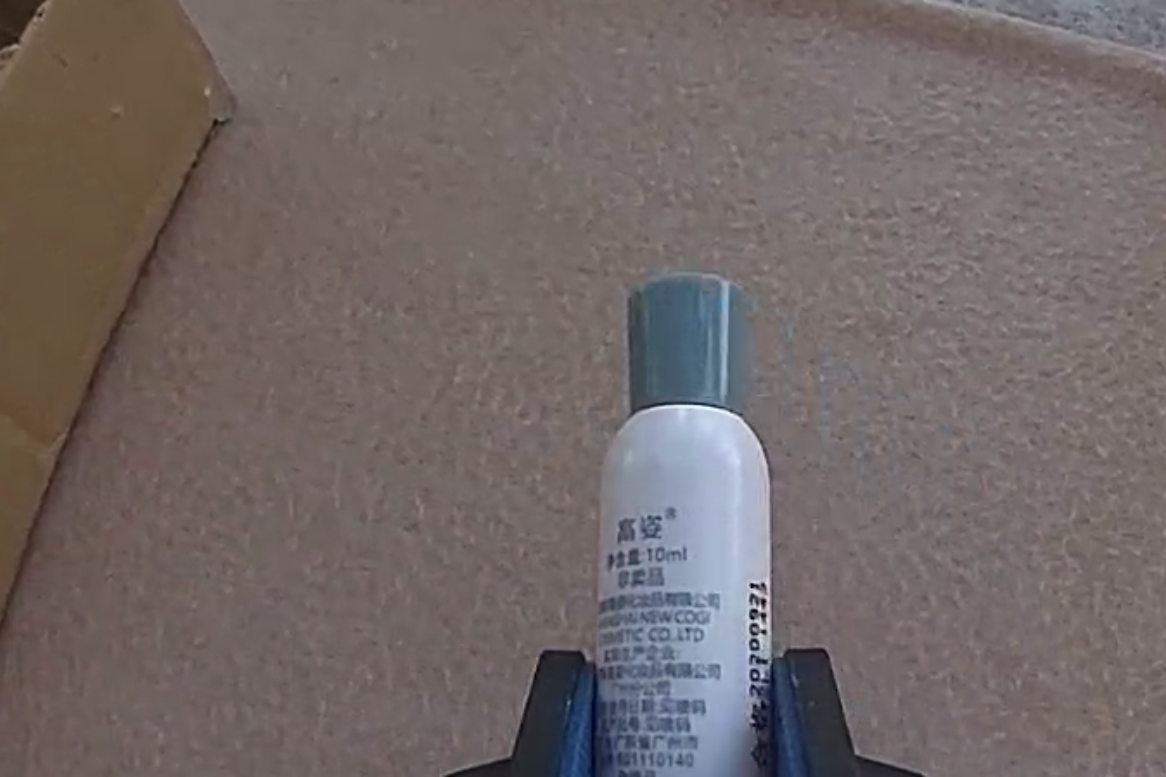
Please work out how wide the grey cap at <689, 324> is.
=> 0.015 m
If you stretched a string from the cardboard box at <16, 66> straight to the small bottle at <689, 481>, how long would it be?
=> 0.143 m
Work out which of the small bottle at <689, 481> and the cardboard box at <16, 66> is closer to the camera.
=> The small bottle
